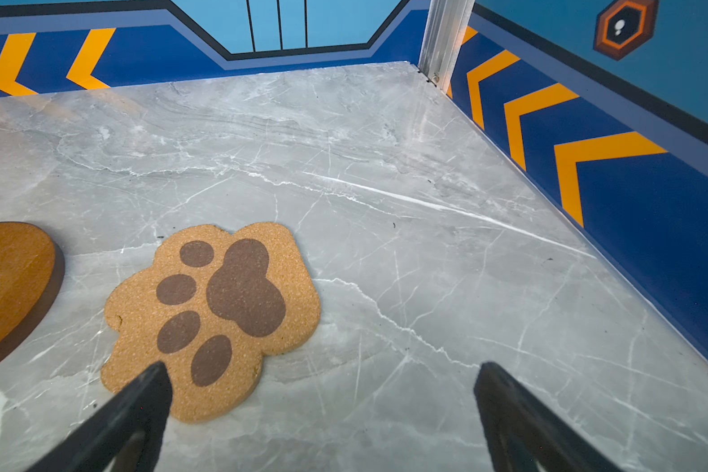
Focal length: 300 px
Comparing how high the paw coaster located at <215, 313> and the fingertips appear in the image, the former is higher.
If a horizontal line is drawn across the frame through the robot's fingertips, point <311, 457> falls below it.
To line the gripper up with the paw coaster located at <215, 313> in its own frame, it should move 6.9 cm to the left and 4.6 cm down.
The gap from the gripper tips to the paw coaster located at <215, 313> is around 11.1 cm.
